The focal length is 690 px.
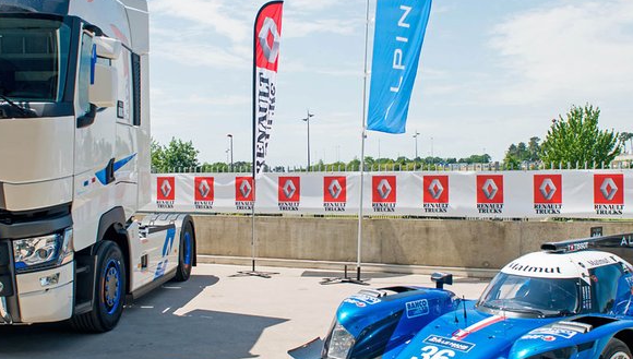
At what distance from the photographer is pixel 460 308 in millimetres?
6366

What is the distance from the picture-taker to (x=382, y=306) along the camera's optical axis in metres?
5.67

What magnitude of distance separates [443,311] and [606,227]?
26.5 ft

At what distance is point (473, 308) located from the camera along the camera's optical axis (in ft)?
19.9

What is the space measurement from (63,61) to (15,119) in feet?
2.74

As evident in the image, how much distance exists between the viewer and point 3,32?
7159 millimetres

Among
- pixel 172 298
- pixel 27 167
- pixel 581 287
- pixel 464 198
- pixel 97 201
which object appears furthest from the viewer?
pixel 464 198

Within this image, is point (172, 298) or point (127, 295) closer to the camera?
point (127, 295)

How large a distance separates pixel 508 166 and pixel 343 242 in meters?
3.79

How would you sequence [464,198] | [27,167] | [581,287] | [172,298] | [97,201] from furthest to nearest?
[464,198] → [172,298] → [97,201] → [27,167] → [581,287]

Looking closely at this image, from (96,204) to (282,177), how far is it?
27.4 ft

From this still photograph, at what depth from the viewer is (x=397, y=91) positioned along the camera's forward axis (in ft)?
44.2

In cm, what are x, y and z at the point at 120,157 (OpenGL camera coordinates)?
(-243, 26, -856)

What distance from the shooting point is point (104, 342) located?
25.5 feet

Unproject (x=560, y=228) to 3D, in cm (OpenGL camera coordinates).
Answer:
(466, -95, -1332)

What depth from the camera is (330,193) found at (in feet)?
50.8

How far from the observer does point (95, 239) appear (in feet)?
25.6

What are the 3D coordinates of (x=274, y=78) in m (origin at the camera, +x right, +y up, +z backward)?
(-0.90, 2.15, -14.91)

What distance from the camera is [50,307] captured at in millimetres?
6897

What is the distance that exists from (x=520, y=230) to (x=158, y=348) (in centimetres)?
844

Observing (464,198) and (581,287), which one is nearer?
(581,287)

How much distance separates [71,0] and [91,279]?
3.06 m
